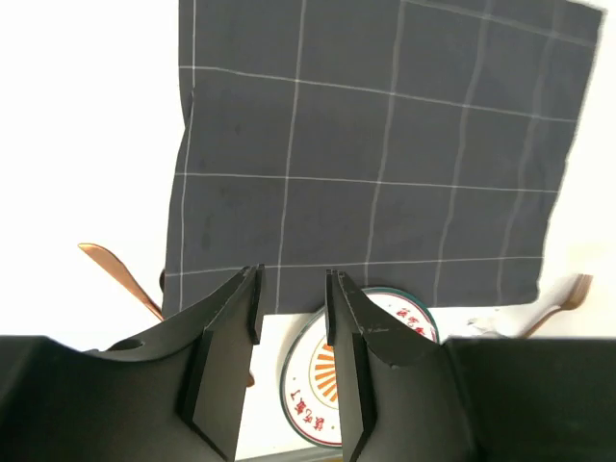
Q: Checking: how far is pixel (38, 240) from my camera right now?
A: 30.5 cm
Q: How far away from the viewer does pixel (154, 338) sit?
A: 8.0 cm
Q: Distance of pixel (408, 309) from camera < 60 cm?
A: yes
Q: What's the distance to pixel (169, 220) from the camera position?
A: 33.4 cm
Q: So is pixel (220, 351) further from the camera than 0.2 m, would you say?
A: no
